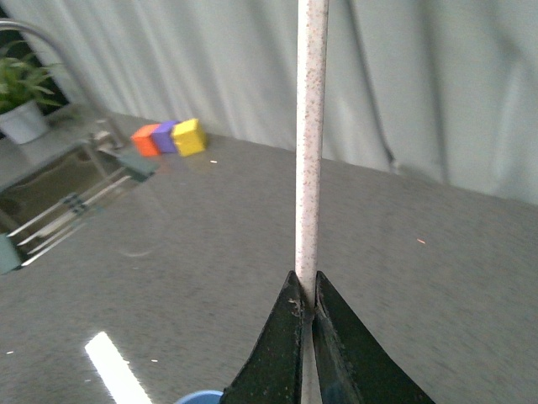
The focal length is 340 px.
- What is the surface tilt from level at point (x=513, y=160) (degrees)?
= 89
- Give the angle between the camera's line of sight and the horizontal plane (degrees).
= 36
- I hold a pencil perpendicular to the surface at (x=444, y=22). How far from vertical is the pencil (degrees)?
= 88
